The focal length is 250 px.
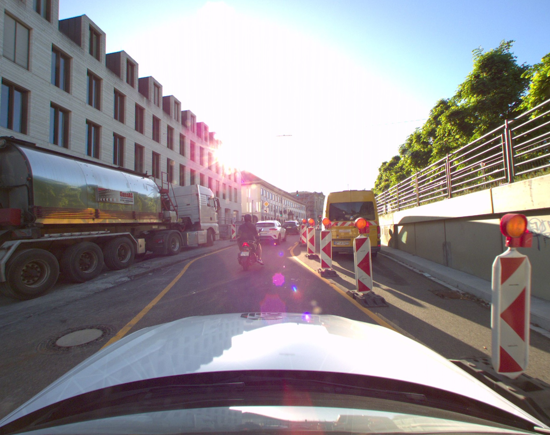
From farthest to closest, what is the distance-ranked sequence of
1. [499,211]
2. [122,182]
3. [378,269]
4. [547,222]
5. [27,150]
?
[122,182] → [378,269] → [27,150] → [499,211] → [547,222]

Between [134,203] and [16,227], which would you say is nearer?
[16,227]

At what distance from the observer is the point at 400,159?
120 ft

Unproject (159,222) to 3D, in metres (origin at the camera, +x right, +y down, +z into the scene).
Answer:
(-5.11, 0.22, 10.63)

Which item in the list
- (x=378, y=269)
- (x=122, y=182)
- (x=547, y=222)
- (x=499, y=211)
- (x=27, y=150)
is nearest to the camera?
(x=547, y=222)

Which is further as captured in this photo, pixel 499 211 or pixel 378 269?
pixel 378 269

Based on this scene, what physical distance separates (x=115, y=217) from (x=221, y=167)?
109 feet

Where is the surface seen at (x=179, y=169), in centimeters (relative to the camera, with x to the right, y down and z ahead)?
(-1126, -550, 2864)

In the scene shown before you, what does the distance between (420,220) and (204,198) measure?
10.3 metres

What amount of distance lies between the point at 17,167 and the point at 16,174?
15cm

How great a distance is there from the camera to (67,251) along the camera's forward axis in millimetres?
6056

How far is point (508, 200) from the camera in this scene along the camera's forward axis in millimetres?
4785

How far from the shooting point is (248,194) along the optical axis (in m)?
60.4

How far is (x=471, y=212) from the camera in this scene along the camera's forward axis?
5813 mm

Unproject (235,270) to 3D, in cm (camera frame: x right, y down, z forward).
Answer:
(-121, 155, 739)

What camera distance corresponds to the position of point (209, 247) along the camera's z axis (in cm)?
1342

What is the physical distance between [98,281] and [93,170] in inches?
127

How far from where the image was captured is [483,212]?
17.9 ft

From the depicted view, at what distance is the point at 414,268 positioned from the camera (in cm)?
754

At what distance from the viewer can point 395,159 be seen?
3734cm

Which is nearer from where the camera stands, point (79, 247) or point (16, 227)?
point (16, 227)

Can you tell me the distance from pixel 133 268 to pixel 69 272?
1.75 meters

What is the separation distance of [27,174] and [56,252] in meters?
1.94
